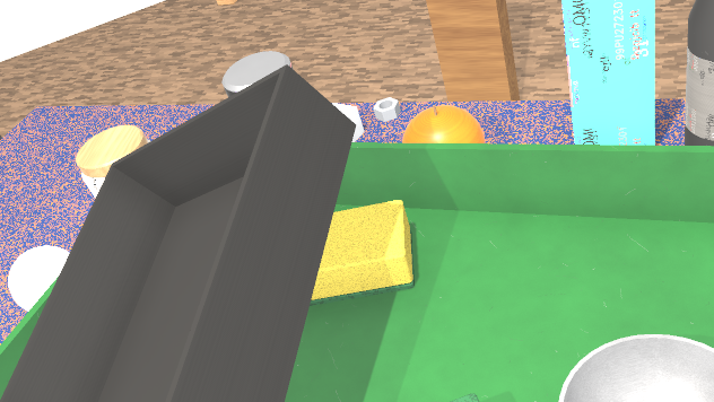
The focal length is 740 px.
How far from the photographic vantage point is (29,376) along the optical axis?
562mm

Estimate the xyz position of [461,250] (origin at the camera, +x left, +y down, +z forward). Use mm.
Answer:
(-91, 43, 641)

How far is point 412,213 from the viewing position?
0.69m

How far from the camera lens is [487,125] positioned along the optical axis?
776mm

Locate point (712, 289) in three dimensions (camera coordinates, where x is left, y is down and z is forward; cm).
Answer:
(-26.4, 6.6, 54.0)

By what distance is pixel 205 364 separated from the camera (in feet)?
1.33

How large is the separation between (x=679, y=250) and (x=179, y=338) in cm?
39.6

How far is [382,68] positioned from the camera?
2.60 metres

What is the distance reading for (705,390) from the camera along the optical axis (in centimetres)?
46.0

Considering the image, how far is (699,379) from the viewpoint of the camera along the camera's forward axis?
18.17 inches

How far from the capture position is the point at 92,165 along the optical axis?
2.386 ft
